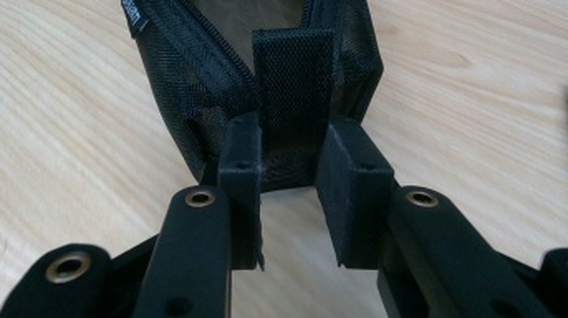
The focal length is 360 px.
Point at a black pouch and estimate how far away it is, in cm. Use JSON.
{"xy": [255, 15], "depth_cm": 21.8}
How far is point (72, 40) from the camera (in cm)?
21.7
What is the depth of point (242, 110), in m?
0.096
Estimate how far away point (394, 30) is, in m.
0.211
